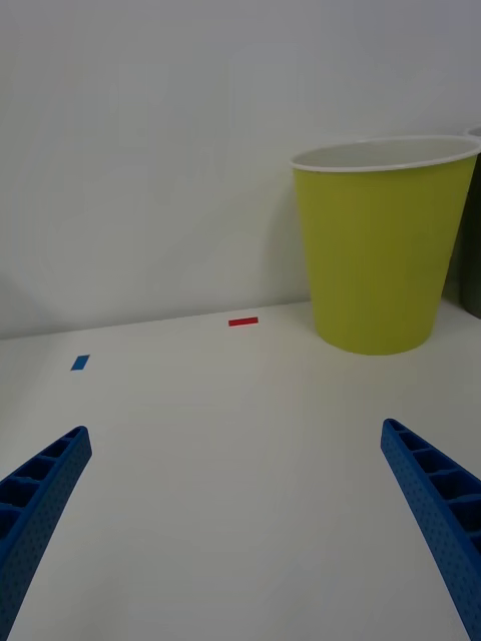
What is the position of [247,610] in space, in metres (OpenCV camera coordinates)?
(0.005, 0.189, 0.256)

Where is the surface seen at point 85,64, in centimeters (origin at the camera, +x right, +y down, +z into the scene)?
(-19.1, -32.2, 48.7)

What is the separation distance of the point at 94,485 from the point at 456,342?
1.452 ft

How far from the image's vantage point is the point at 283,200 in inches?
22.48

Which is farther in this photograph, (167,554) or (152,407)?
(152,407)

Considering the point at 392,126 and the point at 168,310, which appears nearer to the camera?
the point at 392,126

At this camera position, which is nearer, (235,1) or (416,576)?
(416,576)

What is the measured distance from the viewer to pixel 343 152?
522 mm

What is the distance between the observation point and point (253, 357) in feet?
1.706

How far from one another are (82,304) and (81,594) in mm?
452

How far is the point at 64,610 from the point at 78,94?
1.807ft

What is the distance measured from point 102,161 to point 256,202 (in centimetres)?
22.0

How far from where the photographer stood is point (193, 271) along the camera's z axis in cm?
62.2

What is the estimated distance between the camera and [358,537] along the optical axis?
0.942ft

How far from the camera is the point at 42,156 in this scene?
1.756 ft

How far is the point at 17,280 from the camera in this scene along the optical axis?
0.620m

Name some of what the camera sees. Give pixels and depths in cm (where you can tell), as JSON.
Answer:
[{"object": "light green bin", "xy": [378, 249], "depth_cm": 40.9}, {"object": "pale wall", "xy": [150, 121], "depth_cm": 51.8}, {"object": "gray bin", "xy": [471, 249]}]

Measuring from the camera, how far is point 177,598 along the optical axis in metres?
0.266
